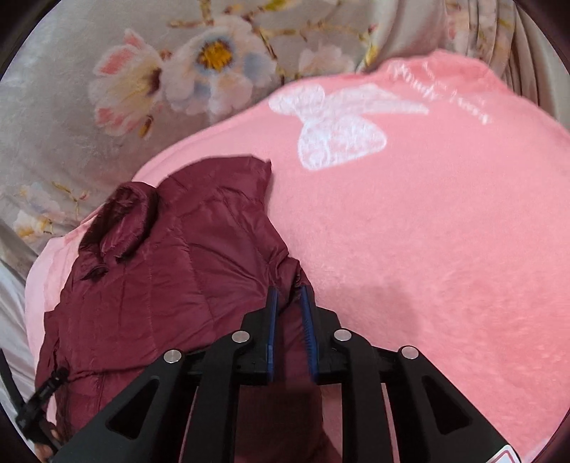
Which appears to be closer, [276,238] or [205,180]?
[276,238]

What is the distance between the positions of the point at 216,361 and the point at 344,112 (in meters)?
0.320

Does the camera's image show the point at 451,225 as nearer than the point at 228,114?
Yes

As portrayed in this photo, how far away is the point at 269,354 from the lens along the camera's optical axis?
7.1 centimetres

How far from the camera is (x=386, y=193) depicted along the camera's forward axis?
165 millimetres

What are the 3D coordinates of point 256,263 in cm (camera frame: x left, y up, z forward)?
(2.0, -1.7, 15.2)

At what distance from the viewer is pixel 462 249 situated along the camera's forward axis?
113 millimetres

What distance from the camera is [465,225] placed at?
120mm

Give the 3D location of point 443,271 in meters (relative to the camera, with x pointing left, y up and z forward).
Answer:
(-0.098, -0.020, 0.111)

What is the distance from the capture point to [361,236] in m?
0.150

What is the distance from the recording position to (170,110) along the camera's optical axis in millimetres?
338

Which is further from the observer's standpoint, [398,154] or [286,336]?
[398,154]

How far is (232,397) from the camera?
0.050 meters

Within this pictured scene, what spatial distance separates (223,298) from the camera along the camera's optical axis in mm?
145

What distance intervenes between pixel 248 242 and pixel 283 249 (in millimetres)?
29

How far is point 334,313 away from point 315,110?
0.318 meters

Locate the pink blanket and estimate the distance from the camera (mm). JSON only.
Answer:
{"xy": [428, 249], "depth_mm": 124}

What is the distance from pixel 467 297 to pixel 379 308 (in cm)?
5.8
